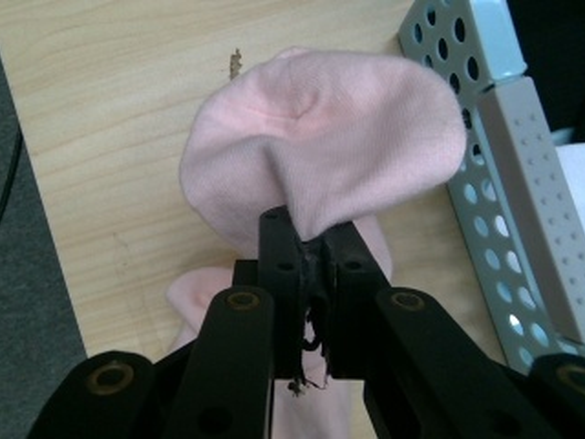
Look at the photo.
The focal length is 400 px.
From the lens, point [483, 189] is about 16.8 centimeters away.
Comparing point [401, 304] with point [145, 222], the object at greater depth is point [145, 222].
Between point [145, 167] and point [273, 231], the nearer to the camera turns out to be point [273, 231].
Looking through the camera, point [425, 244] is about 20.1 centimeters away.
